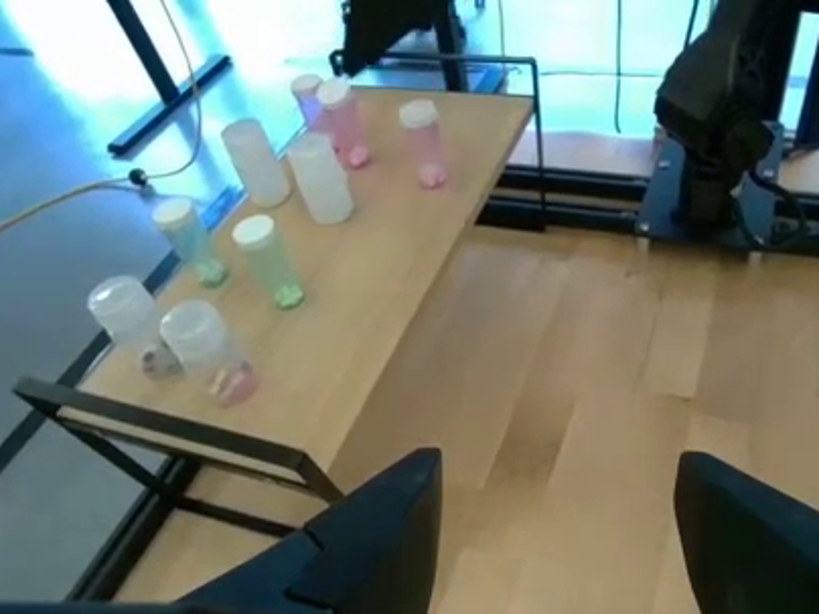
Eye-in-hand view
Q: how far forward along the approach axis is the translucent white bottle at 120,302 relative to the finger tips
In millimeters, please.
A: 280
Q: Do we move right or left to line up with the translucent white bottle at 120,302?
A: left
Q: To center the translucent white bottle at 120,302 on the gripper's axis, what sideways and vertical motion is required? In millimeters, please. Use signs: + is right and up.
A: [-238, -38]
